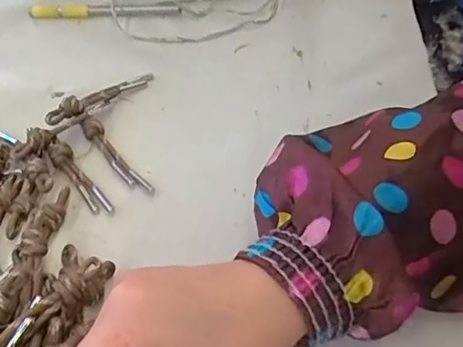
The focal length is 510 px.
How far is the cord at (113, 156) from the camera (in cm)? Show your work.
Edge pixels: (87, 118), (150, 194)
True span ~ 7.3 cm
Span in the image = sqrt((150 - 87)**2 + (194 - 118)**2) = 99 px
Distance = focal length * true span / span in the image = 510 * 7.3 / 99 = 37.6 cm
